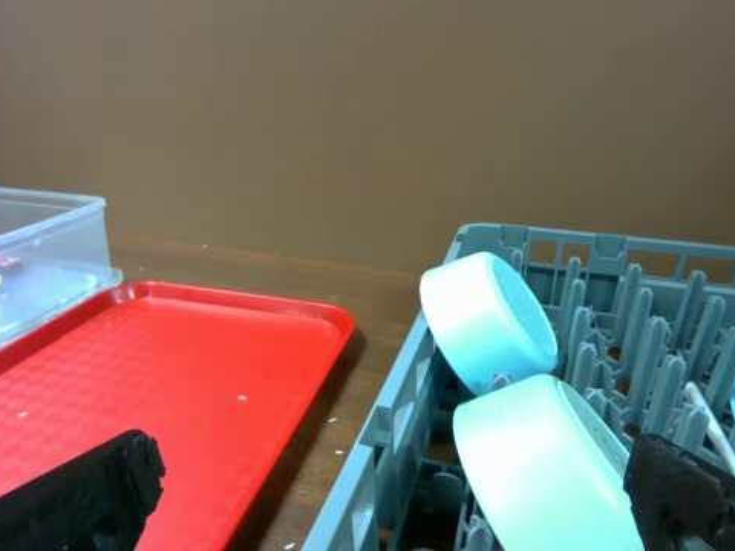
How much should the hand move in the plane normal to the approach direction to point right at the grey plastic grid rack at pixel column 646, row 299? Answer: Right by 207 millimetres, then down by 115 millimetres.
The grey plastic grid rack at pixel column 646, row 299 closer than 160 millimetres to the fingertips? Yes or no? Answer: No.
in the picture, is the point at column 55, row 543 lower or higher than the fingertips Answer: Lower.
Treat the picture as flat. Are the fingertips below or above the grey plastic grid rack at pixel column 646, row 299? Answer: Below.
